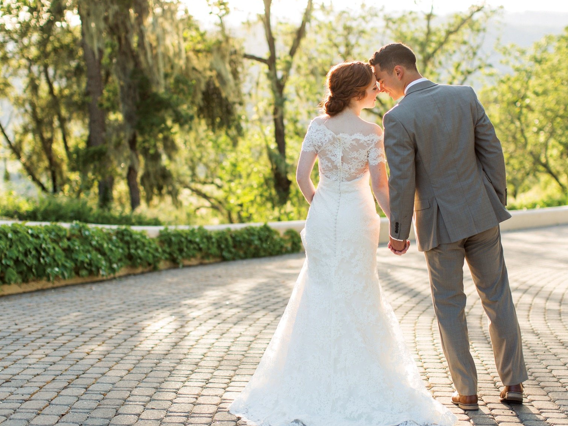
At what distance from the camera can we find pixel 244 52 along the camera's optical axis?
18867 millimetres

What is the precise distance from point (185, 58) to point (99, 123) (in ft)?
8.96

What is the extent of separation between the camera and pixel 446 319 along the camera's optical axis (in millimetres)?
3535

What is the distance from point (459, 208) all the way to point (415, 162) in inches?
13.7

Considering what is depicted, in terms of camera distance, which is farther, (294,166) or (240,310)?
(294,166)

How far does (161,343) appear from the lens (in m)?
5.24

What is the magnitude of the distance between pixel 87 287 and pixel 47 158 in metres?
14.7

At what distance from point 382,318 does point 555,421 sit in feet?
3.35

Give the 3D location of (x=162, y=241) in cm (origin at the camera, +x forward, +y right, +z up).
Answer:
(1071, -201, -47)

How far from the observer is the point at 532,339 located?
5.18 metres

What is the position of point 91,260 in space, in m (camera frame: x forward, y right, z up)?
(8.89, -2.65, -0.65)

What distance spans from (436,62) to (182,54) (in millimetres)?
12268

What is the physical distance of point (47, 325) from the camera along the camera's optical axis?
5.92m

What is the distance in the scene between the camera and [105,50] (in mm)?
15181

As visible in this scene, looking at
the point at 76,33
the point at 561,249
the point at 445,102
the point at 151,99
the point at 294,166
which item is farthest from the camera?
the point at 294,166

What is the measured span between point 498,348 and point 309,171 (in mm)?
1460

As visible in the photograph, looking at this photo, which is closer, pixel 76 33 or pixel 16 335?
pixel 16 335

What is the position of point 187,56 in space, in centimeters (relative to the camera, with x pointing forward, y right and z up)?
(1731, -261, 423)

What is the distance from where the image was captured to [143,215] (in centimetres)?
1365

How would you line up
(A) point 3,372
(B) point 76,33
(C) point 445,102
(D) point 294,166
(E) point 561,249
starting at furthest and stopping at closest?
1. (D) point 294,166
2. (B) point 76,33
3. (E) point 561,249
4. (A) point 3,372
5. (C) point 445,102

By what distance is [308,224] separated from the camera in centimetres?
383

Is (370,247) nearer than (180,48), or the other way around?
(370,247)

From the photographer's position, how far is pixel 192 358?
188 inches
